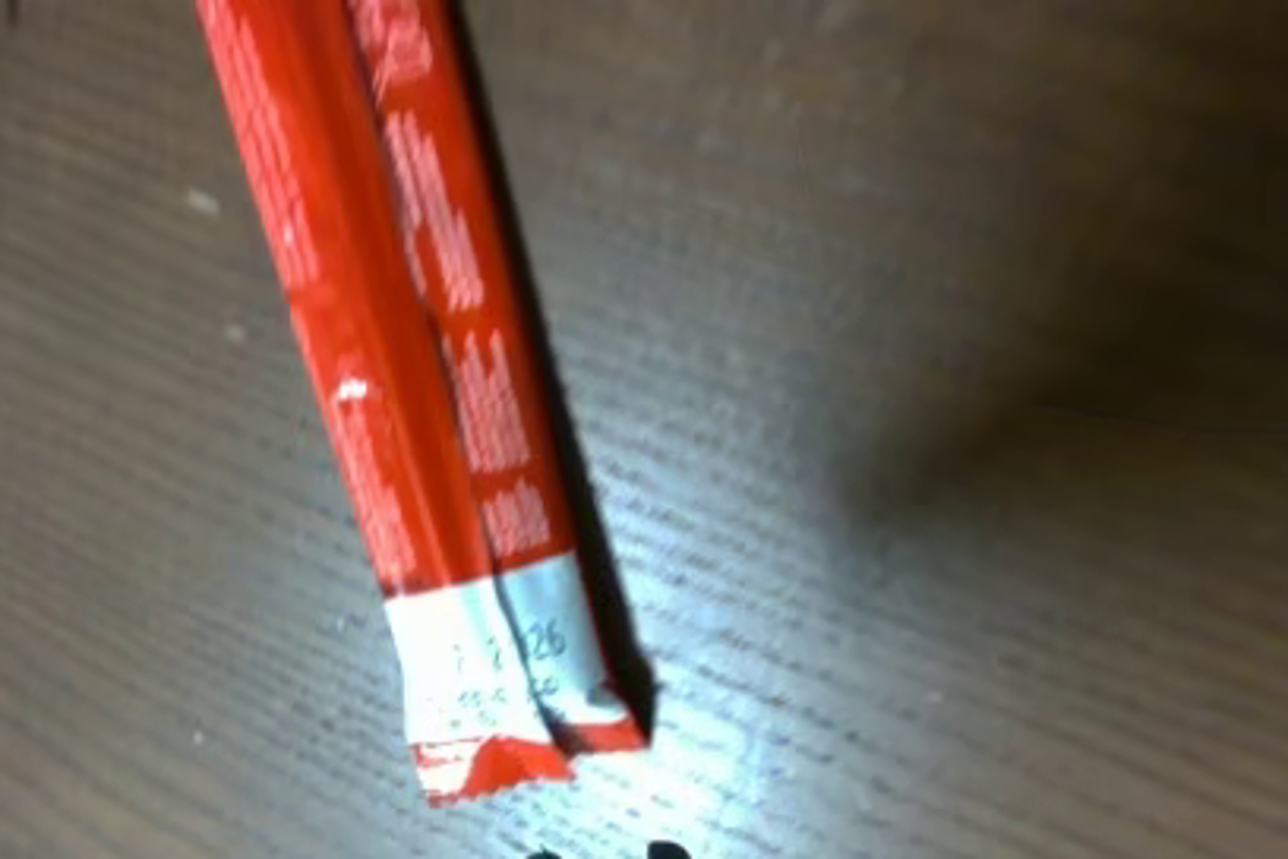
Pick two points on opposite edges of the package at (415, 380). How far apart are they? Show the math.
Real size ≈ 2.7 cm
Edge pixels: (323, 407), (532, 347)
Apparent size = √((532 - 323)² + (407 - 347)²) = 217 px
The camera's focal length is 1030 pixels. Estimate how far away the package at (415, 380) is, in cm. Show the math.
Distance = focal length · real size / apparent size = 1030 · 2.7 / 217 = 12.8 cm
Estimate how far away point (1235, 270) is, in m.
0.104
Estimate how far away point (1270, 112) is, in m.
0.099
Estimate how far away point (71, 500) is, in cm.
16.4
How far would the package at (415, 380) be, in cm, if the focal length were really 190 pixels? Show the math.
Distance = focal length · real size / apparent size = 190 · 2.7 / 217 = 2.4 cm
